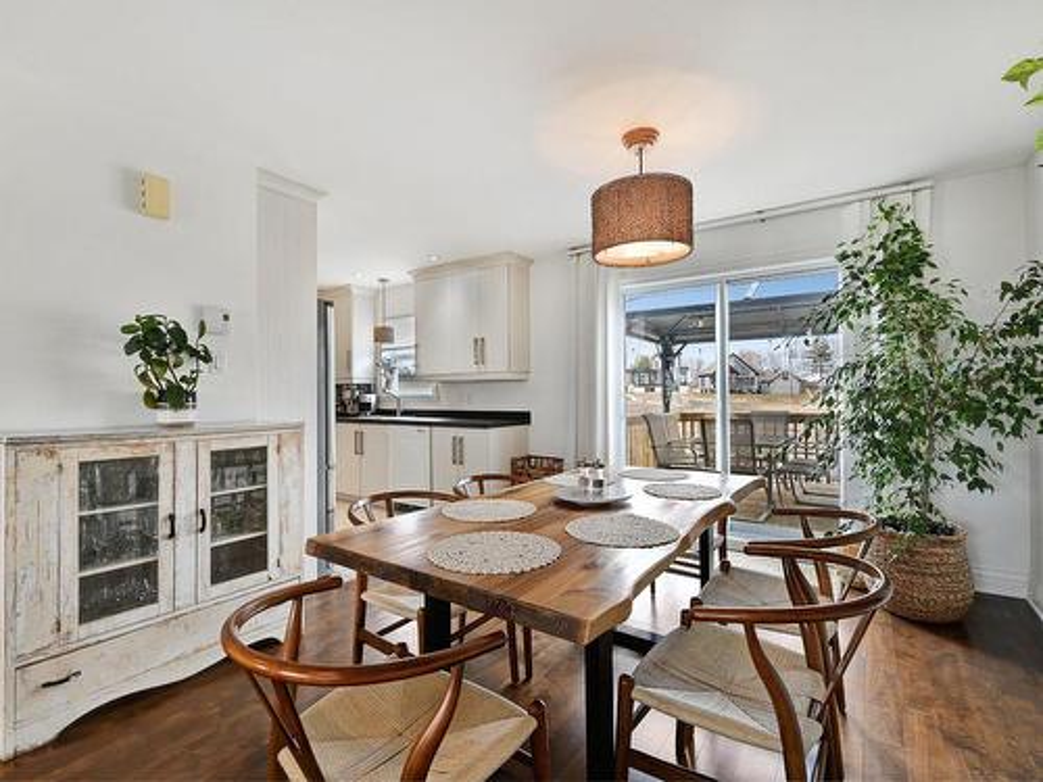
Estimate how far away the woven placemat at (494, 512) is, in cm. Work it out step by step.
Edges: (440, 510), (536, 510)
True size ≈ 33.9 cm
Size in the image = 536 - 440 = 96 px
Focal length ≈ 510 px
Depth = focal length * true size / size in the image = 510 * 33.9 / 96 = 180.1 cm
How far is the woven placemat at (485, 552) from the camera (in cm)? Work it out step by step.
Edges: (425, 553), (560, 553)
True size ≈ 35.7 cm
Size in the image = 560 - 425 = 135 px
Depth = focal length * true size / size in the image = 510 * 35.7 / 135 = 134.9 cm
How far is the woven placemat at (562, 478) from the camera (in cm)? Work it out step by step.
Edges: (539, 481), (579, 478)
True size ≈ 19.0 cm
Size in the image = sqrt((579 - 539)^2 + (481 - 478)^2) = 40 px
Depth = focal length * true size / size in the image = 510 * 19.0 / 40 = 242.2 cm
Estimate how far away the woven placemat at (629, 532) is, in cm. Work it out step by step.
Edges: (565, 531), (678, 531)
True size ≈ 33.9 cm
Size in the image = 678 - 565 = 113 px
Depth = focal length * true size / size in the image = 510 * 33.9 / 113 = 153.0 cm
